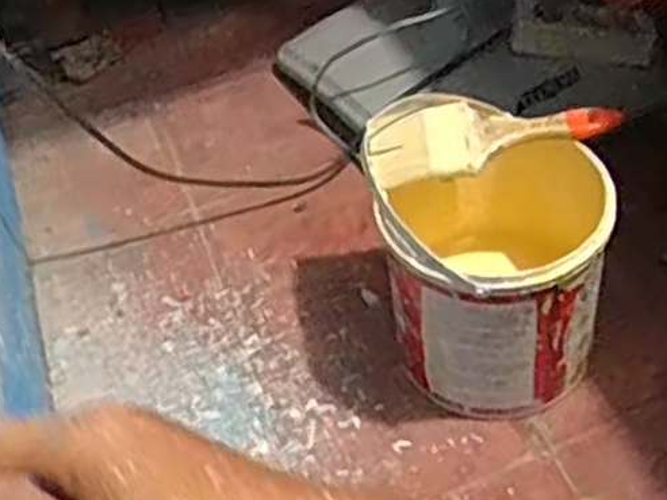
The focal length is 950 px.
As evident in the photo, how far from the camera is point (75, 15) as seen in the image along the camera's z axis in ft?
3.778

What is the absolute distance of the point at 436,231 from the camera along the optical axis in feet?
2.831

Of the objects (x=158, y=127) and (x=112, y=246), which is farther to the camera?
(x=158, y=127)

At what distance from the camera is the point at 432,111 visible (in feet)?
2.478

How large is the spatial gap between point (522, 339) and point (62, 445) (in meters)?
0.465

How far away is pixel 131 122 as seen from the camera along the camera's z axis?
43.67 inches

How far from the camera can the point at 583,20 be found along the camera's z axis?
3.210 ft

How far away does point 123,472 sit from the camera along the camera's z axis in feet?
1.001

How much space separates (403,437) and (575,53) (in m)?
0.442

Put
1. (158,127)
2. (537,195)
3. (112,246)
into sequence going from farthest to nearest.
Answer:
1. (158,127)
2. (112,246)
3. (537,195)

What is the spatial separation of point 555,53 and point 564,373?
370 millimetres

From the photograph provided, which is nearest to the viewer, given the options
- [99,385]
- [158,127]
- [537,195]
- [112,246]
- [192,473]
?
[192,473]

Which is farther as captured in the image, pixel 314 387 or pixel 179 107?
pixel 179 107

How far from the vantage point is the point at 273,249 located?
94.5 cm

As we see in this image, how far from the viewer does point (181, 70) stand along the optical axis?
47.46 inches

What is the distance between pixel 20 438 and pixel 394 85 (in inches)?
29.80

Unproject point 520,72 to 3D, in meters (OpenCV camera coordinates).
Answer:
(0.198, -0.189, 0.985)

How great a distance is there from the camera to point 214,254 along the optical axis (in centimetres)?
95.3

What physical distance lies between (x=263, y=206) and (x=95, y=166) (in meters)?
0.200

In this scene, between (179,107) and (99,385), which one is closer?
(99,385)

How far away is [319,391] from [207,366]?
10.5 centimetres

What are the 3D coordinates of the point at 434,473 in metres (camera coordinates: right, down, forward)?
(0.083, 0.179, 0.776)

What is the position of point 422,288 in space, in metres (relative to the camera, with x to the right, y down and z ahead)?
(0.068, 0.029, 0.719)
